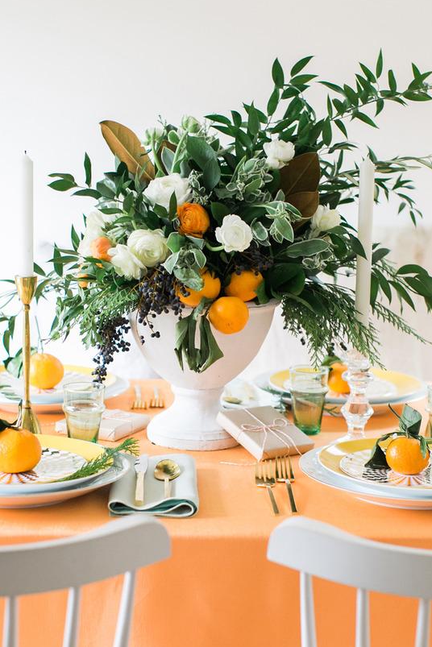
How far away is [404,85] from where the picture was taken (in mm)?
3096

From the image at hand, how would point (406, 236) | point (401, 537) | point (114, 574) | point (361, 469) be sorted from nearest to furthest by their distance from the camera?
point (114, 574), point (401, 537), point (361, 469), point (406, 236)

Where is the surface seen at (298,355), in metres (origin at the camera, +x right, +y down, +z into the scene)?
(0.30, 0.12, 2.97)

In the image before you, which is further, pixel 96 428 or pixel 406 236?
pixel 406 236

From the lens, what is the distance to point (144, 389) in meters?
1.87

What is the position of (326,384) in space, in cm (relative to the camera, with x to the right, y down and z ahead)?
(24, 13, 179)

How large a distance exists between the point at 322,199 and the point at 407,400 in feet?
1.60

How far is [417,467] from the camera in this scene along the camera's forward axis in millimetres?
1230

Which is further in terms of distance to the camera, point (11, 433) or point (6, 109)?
point (6, 109)

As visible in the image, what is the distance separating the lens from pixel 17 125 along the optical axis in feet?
10.4

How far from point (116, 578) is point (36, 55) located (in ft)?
8.34

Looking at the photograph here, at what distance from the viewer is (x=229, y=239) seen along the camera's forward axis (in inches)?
51.1

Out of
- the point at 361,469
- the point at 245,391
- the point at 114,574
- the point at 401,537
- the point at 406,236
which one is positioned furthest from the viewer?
the point at 406,236

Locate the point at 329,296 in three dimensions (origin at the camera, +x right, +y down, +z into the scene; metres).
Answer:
(0.20, -0.05, 1.47)

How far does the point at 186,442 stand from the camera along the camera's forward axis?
1465 millimetres

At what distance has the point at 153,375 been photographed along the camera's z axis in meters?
2.52

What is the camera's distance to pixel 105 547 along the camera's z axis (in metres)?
0.72

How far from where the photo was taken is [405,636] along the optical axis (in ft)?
3.52

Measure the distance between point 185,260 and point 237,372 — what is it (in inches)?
9.9

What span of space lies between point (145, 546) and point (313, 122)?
100 centimetres

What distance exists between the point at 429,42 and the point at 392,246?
0.81 metres

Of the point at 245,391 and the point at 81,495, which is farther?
the point at 245,391

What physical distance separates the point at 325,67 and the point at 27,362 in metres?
2.10
